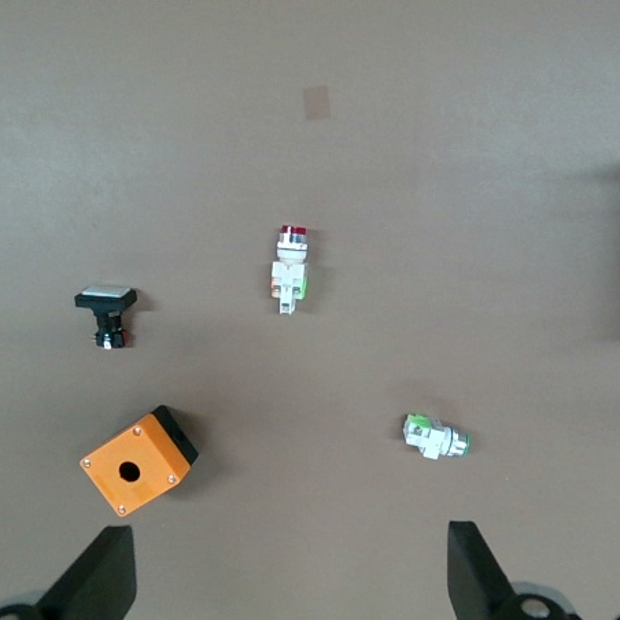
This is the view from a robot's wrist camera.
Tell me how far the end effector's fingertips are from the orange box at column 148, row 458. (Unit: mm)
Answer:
392
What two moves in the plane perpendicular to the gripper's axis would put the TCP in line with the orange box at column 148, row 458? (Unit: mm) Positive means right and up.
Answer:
[-165, -89]
